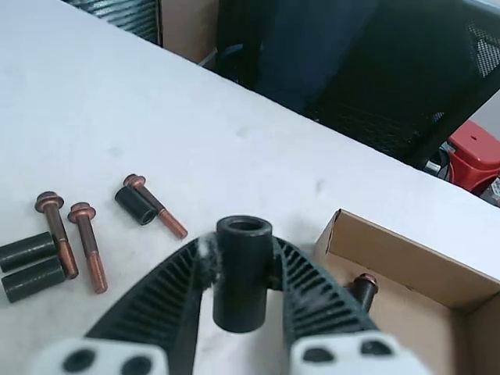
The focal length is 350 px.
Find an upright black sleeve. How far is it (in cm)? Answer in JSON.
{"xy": [241, 285], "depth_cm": 11.7}
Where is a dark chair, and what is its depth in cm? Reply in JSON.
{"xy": [375, 70], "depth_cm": 58.5}
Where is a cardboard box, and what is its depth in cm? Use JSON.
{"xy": [414, 253], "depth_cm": 30.2}
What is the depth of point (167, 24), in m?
1.188
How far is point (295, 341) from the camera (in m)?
0.079
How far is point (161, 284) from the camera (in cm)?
10.0
